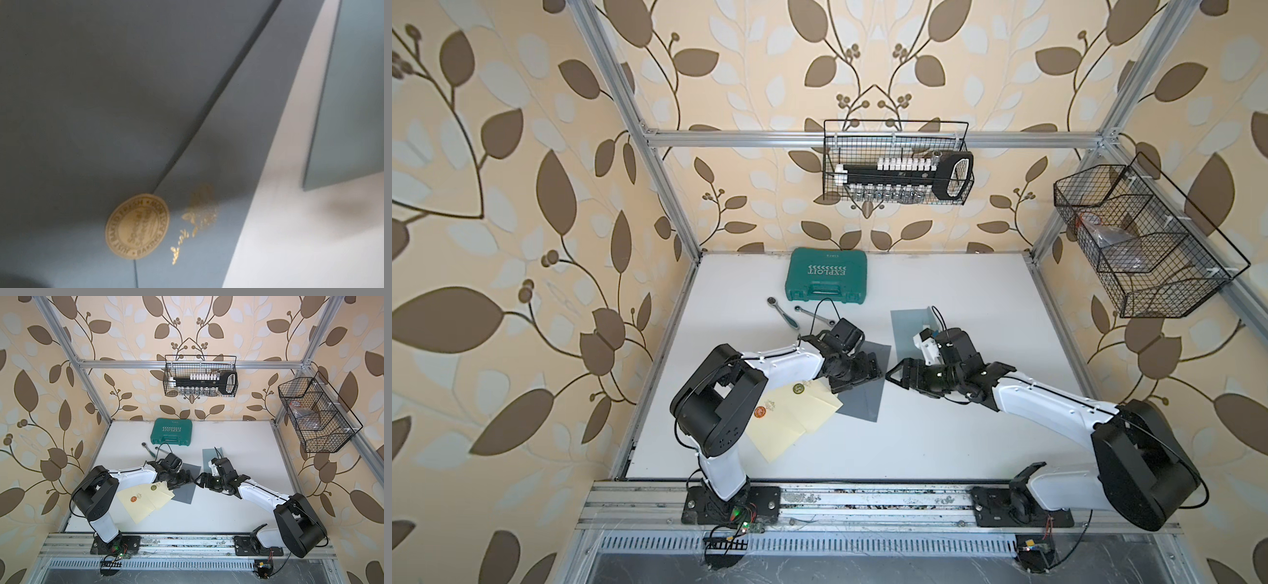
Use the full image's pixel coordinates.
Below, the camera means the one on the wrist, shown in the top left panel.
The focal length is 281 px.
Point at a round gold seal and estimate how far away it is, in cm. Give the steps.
Position in the image: (137, 226)
Opposite edges: (114, 252), (161, 199)
Size in pixels = √((161 − 114)² + (252 − 199)²) = 71 px
Physical size ≈ 2.5 cm
Depth = focal length × physical size / size in pixels = 281 × 2.5 / 71 = 9.9 cm
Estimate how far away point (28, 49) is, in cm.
7.3
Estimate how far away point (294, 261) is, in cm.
17.3
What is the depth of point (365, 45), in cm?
14.2
